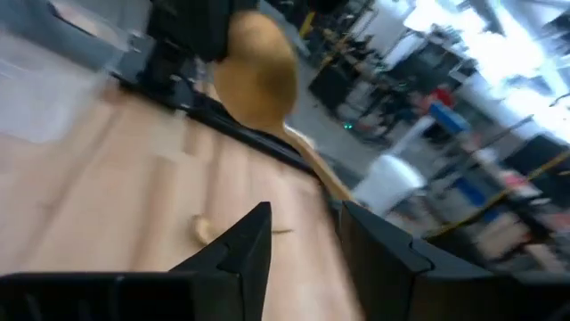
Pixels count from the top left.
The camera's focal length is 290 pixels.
Estimate how far from the lens pixel (x=543, y=39) is. Give it in feet.
12.6 feet

farther from camera: pixel (x=196, y=241) or pixel (x=440, y=84)?
Pixel (x=440, y=84)

Can you tell if pixel (x=468, y=19) is more than 20 feet away from the camera?
No

How far is pixel (x=506, y=56) from me, looking through this camera in feet?
13.3 feet

How far does the camera sit from pixel (x=542, y=221) in feet?
7.4 feet

In the actual world, pixel (x=542, y=221) is how far from pixel (x=377, y=136) in feet?
9.1 feet

distance from camera to pixel (x=377, y=136) in feet?
15.9 feet

